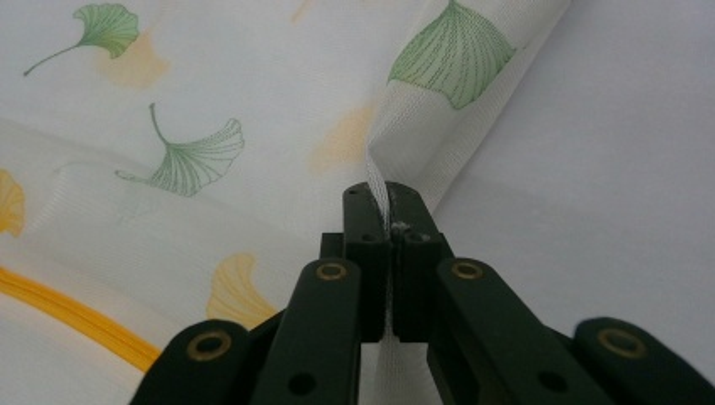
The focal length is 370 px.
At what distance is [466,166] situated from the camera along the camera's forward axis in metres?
0.132

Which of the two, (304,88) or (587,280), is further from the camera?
(304,88)

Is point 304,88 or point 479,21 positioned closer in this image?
point 479,21

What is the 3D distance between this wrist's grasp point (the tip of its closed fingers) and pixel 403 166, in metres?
0.023

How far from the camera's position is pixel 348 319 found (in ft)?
0.193

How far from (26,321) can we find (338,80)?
16.8 centimetres

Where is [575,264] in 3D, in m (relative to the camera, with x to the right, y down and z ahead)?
(0.076, 0.022, 0.127)

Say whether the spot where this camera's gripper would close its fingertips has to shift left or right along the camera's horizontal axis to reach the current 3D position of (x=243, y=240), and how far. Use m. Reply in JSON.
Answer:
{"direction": "left", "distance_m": 0.054}

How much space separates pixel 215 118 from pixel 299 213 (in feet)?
0.207

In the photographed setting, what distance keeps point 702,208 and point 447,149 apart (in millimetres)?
87

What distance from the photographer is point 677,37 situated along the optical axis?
5.50 inches

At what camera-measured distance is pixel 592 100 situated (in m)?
0.141

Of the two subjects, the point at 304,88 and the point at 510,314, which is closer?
the point at 510,314

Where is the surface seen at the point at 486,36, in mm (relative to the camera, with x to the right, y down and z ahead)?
(46, -58, 128)

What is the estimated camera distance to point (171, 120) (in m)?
0.171

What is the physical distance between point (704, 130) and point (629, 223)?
43mm

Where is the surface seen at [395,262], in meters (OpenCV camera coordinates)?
(0.009, 0.014, 0.083)

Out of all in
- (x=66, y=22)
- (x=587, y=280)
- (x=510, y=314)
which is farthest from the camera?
(x=66, y=22)

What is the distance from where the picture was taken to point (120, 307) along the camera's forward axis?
14.7 cm

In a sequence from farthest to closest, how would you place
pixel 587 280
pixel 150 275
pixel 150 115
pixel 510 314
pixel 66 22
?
pixel 66 22, pixel 150 115, pixel 150 275, pixel 587 280, pixel 510 314

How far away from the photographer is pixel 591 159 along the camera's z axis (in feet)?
0.445

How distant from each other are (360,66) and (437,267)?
0.377 ft

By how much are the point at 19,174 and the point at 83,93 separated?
5.0cm

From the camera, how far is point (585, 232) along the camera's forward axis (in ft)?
0.423

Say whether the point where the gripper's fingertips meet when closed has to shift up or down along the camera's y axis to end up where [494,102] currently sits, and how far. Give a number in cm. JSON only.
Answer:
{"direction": "up", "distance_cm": 4.3}

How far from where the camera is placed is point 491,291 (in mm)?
65

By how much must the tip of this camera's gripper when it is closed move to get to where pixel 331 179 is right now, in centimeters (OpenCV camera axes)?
(-1.9, -1.5, 2.9)
